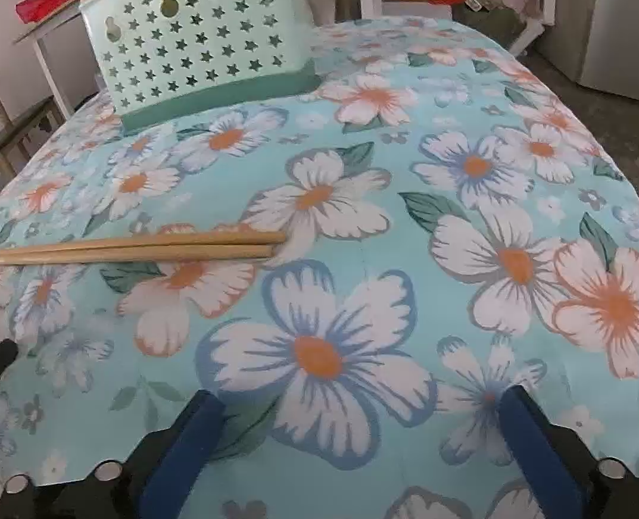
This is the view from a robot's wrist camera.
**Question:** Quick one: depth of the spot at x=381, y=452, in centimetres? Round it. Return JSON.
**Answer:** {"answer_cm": 9}

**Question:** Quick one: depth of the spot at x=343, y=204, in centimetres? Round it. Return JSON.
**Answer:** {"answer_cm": 16}

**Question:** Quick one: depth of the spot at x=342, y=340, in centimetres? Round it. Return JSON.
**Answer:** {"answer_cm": 12}

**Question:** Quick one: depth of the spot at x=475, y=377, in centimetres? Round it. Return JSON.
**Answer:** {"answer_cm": 10}

